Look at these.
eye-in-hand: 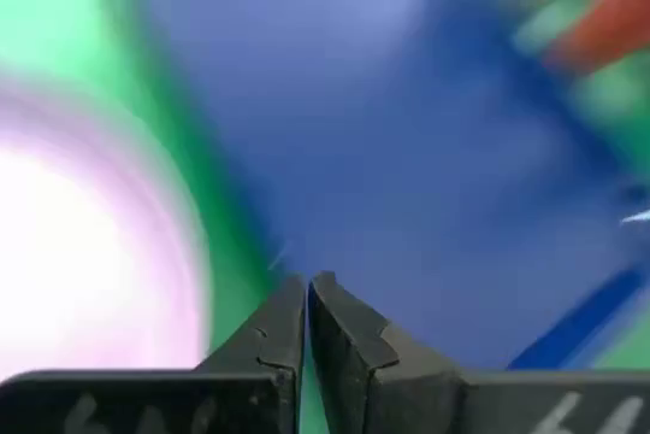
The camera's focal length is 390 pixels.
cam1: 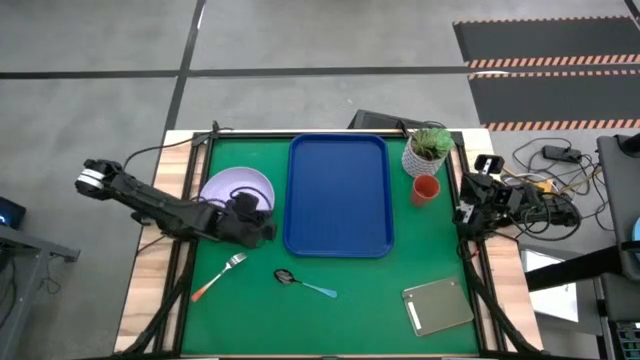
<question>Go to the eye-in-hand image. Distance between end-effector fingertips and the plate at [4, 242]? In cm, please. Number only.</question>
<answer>14.7</answer>
